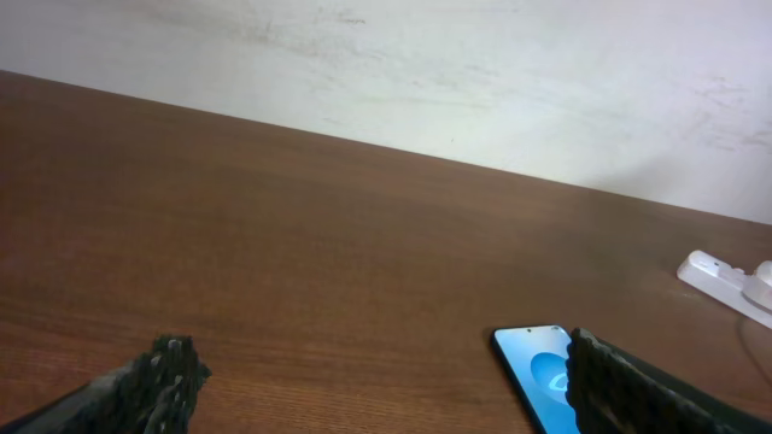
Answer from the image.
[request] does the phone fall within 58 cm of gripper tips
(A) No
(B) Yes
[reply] B
